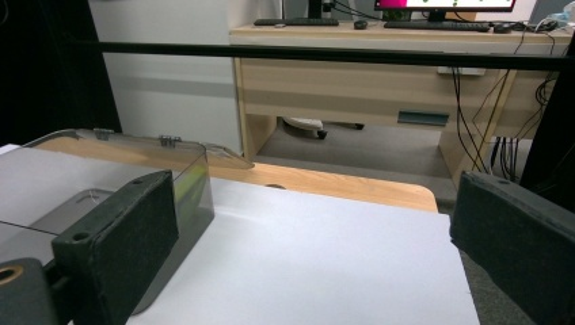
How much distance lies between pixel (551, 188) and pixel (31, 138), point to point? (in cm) 215.3 centimeters
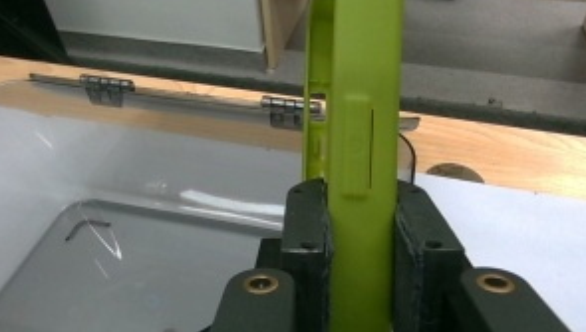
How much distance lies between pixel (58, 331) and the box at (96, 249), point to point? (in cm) 5.5 centimeters
